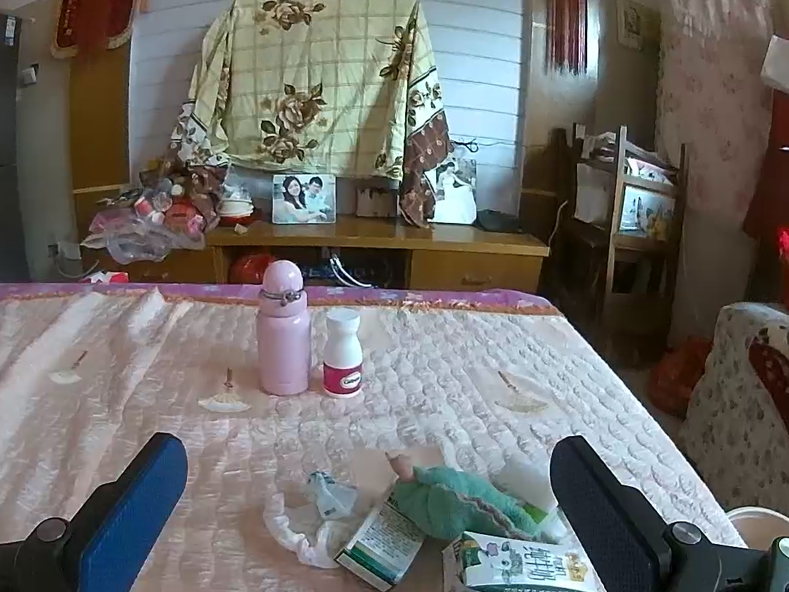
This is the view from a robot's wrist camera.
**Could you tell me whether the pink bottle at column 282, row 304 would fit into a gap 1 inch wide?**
Nope

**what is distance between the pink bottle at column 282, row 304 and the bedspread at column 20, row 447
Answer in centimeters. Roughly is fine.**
38 centimeters

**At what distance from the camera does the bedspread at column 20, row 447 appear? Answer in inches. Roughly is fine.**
15 inches

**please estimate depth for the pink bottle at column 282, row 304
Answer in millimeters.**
491 millimeters

